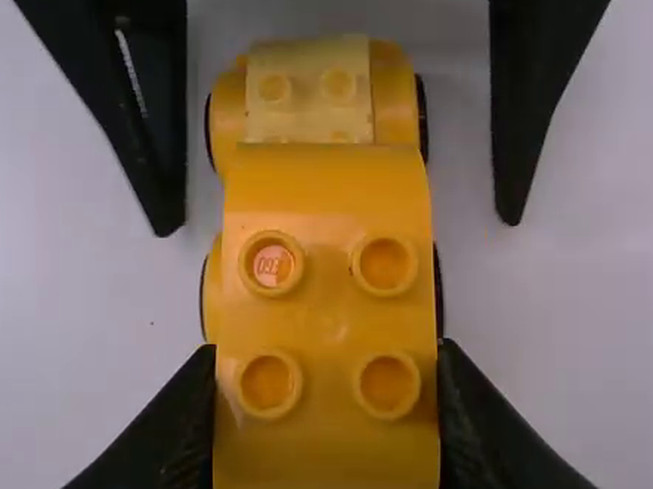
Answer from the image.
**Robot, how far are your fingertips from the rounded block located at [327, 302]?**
~2.0 cm.

